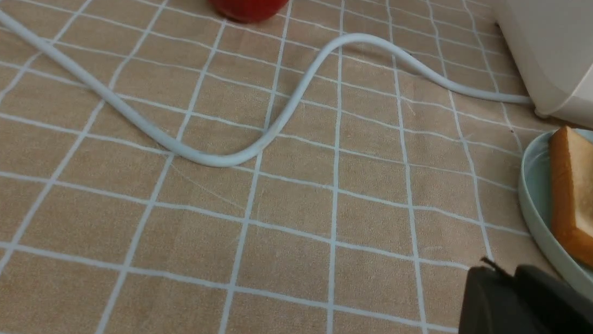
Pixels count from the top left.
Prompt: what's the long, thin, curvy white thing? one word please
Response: cord

Prompt: Estimate the camera's range to the plate at x=534, y=193. Give it in centimetres.
Response: 32 centimeters

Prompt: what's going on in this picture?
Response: a white cord winds across a tan checked tablecloth, with a white appliance-like object, a plate of bread, part of something red and a dark gripper at the edges.

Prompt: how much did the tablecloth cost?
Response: i can't tell its price from the photo.

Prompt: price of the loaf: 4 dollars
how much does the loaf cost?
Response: 4 dollars

Prompt: Estimate the distance from the camera to the point at x=531, y=23. Give it in centimetres.
Response: 43 centimeters

